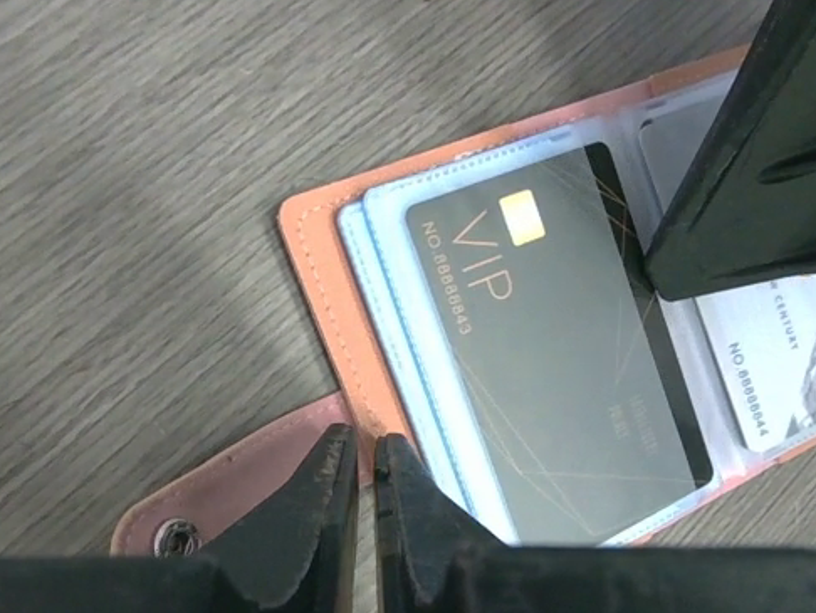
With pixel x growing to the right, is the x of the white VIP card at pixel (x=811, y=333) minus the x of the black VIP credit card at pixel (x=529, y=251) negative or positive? positive
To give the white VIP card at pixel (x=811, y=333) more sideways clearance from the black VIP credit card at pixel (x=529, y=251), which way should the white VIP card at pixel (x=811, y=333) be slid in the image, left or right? right
